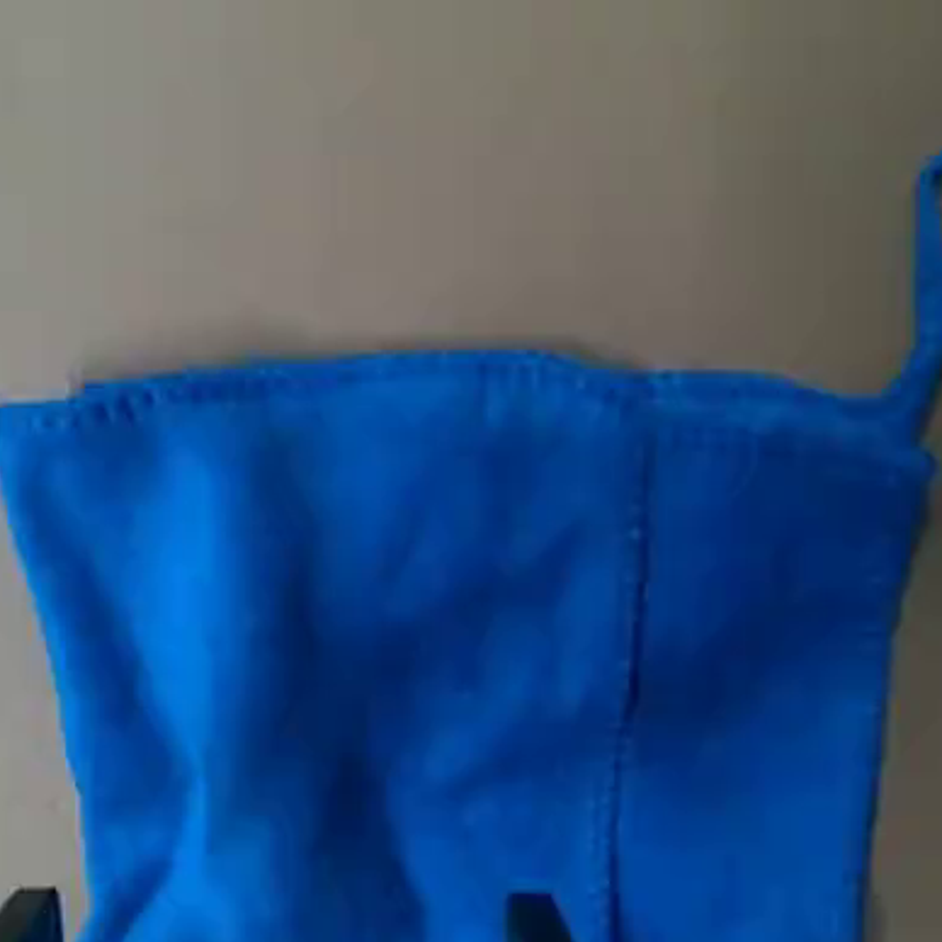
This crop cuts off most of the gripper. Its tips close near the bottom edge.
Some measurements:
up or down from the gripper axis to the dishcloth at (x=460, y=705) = up
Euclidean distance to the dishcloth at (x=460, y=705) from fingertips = 5.4 cm
